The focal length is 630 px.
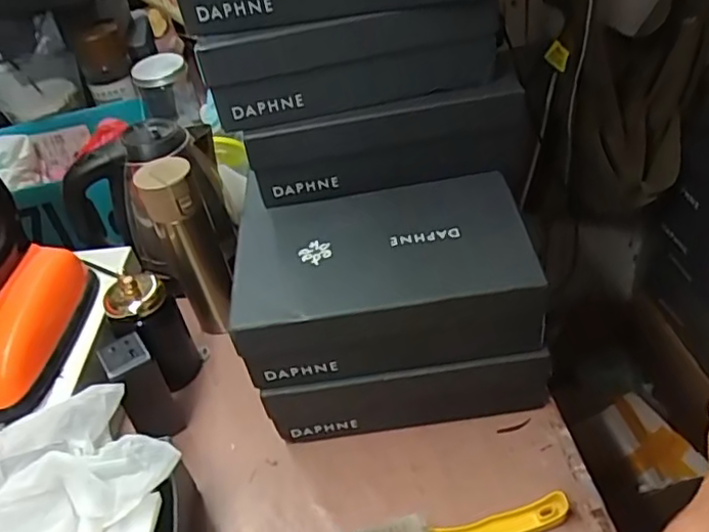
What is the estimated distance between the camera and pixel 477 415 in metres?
0.69

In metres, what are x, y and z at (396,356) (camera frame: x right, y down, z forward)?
(0.042, 0.090, 0.626)

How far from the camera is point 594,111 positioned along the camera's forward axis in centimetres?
90.3

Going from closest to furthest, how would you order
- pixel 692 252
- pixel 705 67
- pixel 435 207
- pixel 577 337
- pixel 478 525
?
pixel 478 525 → pixel 435 207 → pixel 705 67 → pixel 692 252 → pixel 577 337

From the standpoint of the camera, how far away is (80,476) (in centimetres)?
56.9

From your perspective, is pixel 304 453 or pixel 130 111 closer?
pixel 304 453

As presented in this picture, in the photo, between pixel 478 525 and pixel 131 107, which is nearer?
pixel 478 525

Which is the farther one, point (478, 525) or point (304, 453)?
point (304, 453)

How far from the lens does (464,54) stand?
654mm

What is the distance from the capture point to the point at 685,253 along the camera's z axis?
0.99m

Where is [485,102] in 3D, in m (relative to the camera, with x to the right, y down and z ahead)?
(0.136, -0.170, 0.659)

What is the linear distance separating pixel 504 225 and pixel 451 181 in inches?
3.98

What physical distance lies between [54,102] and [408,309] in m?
0.80

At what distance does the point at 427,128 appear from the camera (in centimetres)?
67.1

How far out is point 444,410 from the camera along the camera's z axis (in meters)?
0.69

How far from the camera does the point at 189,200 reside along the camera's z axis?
715mm

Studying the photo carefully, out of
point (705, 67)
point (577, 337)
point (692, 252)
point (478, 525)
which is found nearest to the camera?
point (478, 525)

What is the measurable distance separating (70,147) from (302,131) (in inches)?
24.06

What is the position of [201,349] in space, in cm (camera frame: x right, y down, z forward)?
(-19.6, 10.7, 82.1)

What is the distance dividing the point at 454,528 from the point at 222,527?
236 mm

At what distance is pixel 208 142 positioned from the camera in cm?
86.0

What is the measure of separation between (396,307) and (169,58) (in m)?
0.74

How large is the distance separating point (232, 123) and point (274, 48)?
0.293 feet
